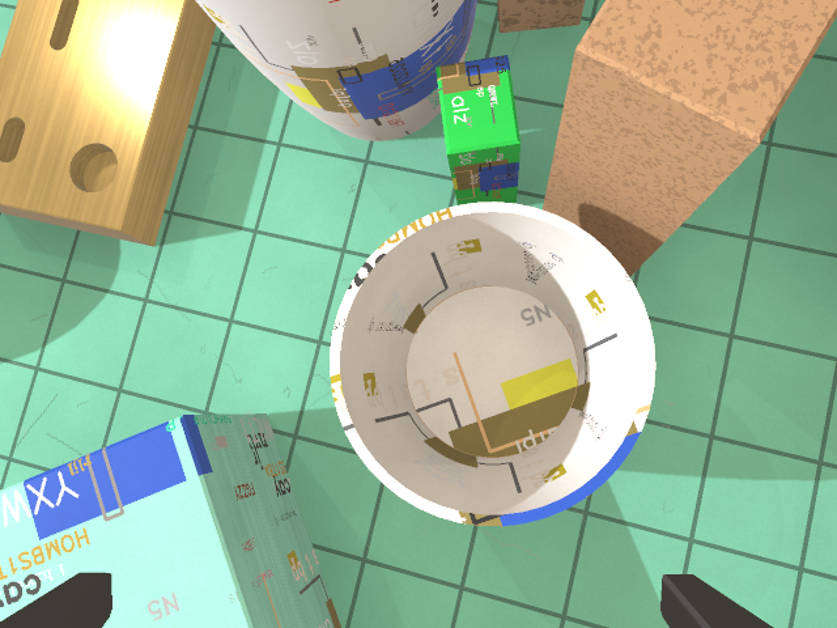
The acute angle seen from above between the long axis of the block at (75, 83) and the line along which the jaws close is 77 deg.
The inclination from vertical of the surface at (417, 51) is 4 deg.
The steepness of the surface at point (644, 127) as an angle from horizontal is 90 deg.
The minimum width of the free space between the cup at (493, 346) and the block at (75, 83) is 9 cm.
